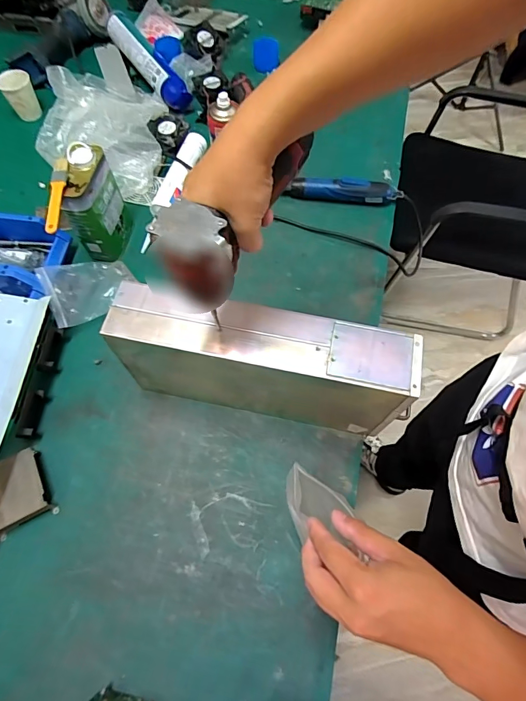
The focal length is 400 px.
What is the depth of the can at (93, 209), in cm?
73.7
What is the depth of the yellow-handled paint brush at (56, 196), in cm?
63.8
